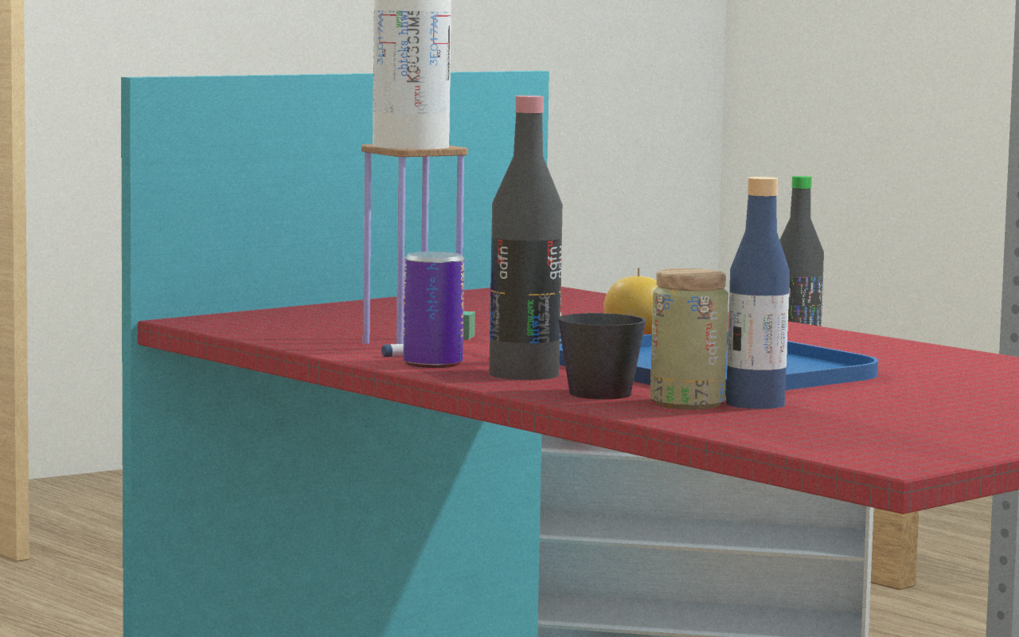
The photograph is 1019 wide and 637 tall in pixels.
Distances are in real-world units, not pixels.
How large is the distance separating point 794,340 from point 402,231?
512 millimetres

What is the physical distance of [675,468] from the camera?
3.943m

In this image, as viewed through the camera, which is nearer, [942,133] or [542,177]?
[542,177]

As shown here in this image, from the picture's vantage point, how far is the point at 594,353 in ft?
8.066

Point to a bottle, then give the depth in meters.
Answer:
(758, 306), 2.420 meters

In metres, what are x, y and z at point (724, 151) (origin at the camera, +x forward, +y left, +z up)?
(7.332, -0.652, 0.507)

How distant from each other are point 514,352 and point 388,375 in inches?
5.57

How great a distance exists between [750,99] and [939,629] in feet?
8.706

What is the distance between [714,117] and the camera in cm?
730.8

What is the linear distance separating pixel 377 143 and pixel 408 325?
0.760ft

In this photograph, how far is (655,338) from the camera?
2.431m

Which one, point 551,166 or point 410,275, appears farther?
point 551,166

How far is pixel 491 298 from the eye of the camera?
2599 millimetres

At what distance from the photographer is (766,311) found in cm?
242.0

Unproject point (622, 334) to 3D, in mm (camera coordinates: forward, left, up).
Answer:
(2456, -115, -17)

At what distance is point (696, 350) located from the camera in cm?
240.9

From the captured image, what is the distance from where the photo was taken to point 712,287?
2.409m
